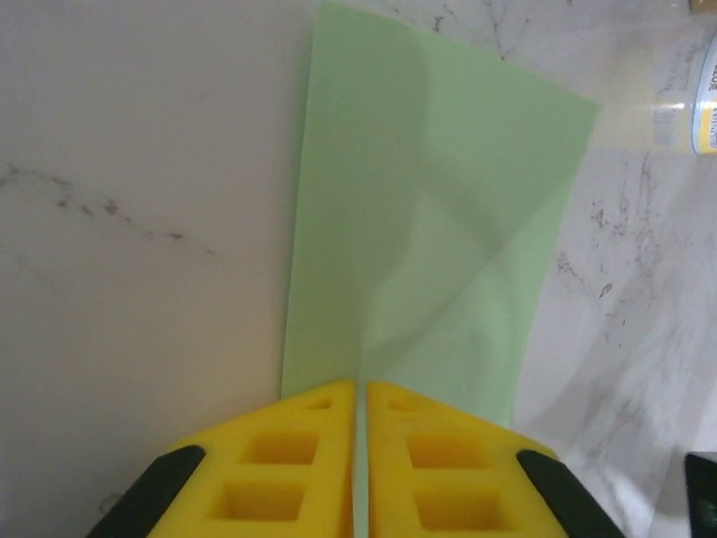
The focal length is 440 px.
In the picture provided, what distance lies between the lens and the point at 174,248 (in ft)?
0.203

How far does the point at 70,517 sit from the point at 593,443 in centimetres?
26.4

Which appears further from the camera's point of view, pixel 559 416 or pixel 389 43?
pixel 559 416

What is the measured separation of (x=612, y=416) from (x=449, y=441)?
24.8 cm

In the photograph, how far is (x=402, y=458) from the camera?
0.202 ft

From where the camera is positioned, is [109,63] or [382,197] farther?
[382,197]

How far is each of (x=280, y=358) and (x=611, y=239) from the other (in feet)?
0.550

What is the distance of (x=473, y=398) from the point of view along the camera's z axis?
0.133 metres

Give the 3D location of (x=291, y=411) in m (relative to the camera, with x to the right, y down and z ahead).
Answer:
(-0.011, 0.025, 0.075)

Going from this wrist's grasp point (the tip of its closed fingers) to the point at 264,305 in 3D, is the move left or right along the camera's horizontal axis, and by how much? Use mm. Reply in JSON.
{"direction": "left", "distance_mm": 17}

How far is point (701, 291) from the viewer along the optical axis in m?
0.391

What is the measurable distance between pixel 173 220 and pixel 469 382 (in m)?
0.099

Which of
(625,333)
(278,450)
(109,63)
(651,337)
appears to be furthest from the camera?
(651,337)

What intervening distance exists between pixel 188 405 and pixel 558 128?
125 millimetres

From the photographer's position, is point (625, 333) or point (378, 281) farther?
point (625, 333)

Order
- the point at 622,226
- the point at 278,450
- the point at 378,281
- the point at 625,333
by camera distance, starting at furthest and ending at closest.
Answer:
the point at 625,333 → the point at 622,226 → the point at 378,281 → the point at 278,450

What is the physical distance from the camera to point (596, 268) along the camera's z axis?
7.22 inches

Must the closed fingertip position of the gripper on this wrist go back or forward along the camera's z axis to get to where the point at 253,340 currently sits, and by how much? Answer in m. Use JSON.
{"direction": "back", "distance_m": 0.021}

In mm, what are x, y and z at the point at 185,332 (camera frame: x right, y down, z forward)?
(-26, 10, 66)

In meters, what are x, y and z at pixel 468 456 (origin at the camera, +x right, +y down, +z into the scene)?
(0.018, 0.030, 0.069)

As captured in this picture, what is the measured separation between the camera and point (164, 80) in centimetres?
5.6

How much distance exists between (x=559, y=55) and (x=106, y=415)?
137mm

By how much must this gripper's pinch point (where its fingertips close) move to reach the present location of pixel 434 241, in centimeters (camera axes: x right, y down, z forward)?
(1.7, -3.6, 0.6)

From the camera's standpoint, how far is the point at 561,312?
16.8cm

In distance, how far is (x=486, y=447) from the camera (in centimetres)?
6.5

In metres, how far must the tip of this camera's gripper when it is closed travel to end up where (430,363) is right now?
0.025

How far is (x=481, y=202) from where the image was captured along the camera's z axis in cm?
11.1
